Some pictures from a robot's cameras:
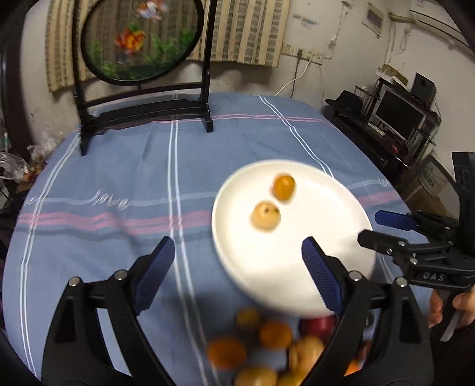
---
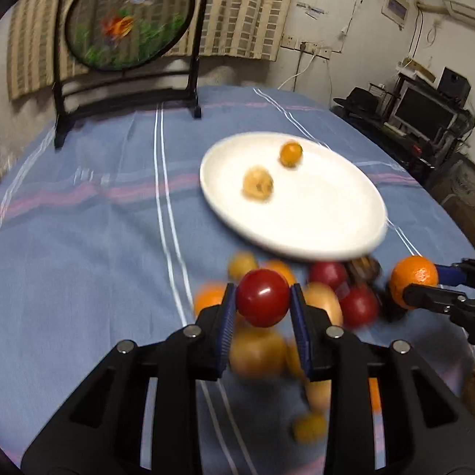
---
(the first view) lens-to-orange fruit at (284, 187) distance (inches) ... 10.8
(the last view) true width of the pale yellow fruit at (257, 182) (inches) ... 1.5
